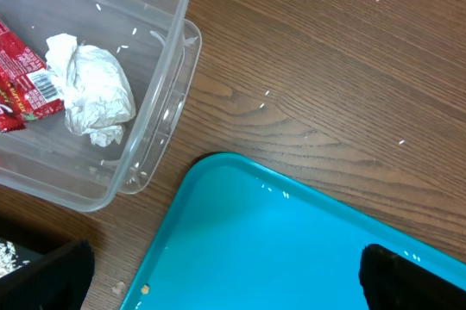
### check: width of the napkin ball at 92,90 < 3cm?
no

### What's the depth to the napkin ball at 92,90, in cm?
about 25.2cm

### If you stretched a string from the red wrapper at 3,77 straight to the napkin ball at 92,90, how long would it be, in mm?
about 70mm

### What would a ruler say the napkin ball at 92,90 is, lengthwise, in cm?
about 10.3cm

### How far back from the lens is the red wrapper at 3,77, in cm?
about 23.2cm

